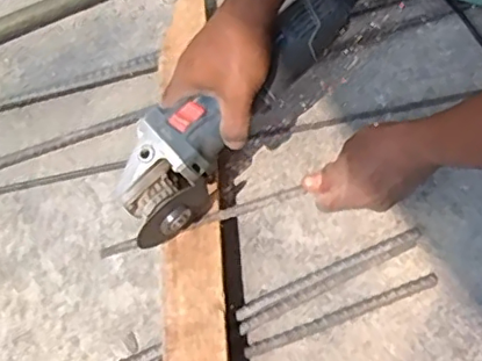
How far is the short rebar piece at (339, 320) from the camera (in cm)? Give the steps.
Endpoints: (244, 354), (437, 278)
Actual size: about 19.4 cm
Size in the image = sqrt((437 - 244)^2 + (354 - 278)^2) = 207 px
Focal length: about 650 px
Depth = focal length * actual size / size in the image = 650 * 19.4 / 207 = 60.9 cm
